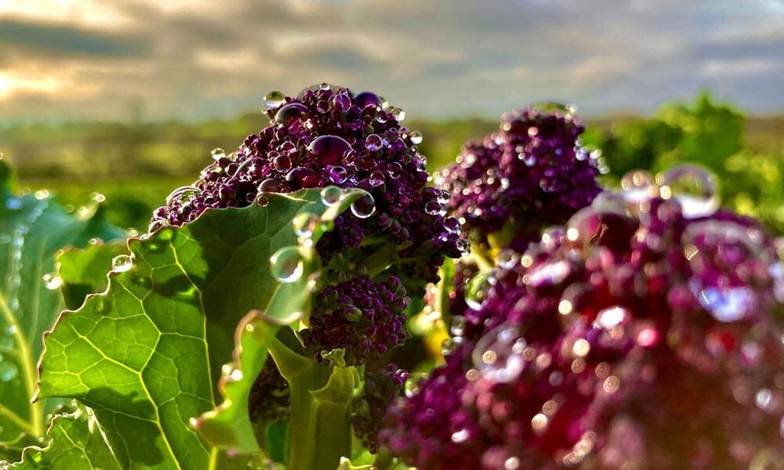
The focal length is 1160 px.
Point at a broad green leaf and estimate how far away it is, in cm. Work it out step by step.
Position in the image: (256, 347)
Opposite edges: (214, 443), (348, 192)
Size in pixels = sqrt((348 - 214)^2 + (443 - 192)^2) = 285 px
True size: about 4.5 cm
Distance from the camera = focal length * true size / size in pixels = 1160 * 4.5 / 285 = 18.3 cm
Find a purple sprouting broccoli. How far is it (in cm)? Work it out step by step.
Position in the image: (372, 222)
Opposite edges: (303, 90), (372, 438)
Size in pixels = sqrt((372 - 303)^2 + (438 - 90)^2) = 355 px
True size: about 6.6 cm
Distance from the camera = focal length * true size / size in pixels = 1160 * 6.6 / 355 = 21.6 cm
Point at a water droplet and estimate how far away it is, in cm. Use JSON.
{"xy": [728, 302], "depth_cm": 15.5}
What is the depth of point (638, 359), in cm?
15.4
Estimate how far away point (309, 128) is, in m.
0.215
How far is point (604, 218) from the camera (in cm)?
16.5
